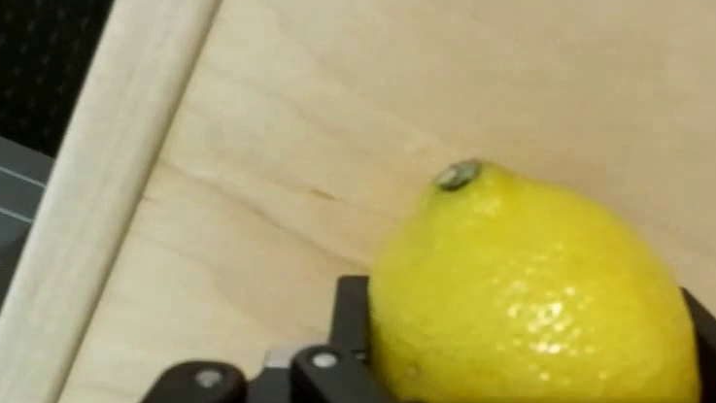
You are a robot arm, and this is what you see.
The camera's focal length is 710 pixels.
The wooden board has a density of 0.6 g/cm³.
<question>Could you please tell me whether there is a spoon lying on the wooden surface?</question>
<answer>No, there is no spoon in view on the wooden surface.</answer>
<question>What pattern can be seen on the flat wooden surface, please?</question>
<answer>Faint wood grain lines</answer>
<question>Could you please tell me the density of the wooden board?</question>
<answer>The wooden board has a density of 0.6 g/cm³.</answer>
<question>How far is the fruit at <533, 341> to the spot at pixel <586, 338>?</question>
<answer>The distance from the fruit at <533, 341> to the spot at pixel <586, 338> is 9 mm.</answer>
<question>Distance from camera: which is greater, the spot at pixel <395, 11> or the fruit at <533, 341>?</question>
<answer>Between the spot at pixel <395, 11> and the fruit at <533, 341>, the greater distance from the camera belongs to the spot at pixel <395, 11>.</answer>
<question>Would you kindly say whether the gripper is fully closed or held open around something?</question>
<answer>Held open around an object</answer>
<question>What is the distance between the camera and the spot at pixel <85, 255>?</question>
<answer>The spot at pixel <85, 255> appears at a camera distance of 171 mm.</answer>
